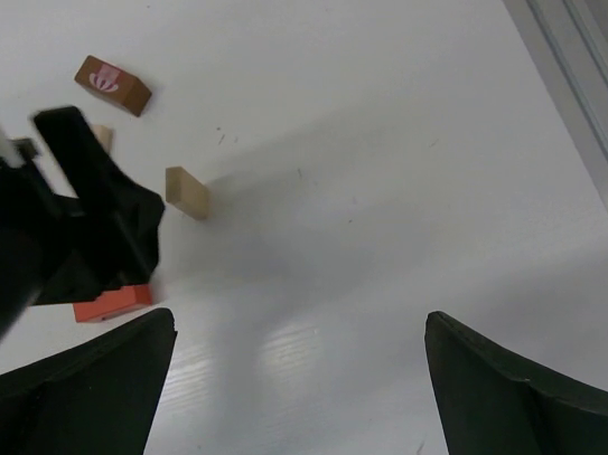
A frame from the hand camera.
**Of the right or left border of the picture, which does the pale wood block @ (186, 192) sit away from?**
right

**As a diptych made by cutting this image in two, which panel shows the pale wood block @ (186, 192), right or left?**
left

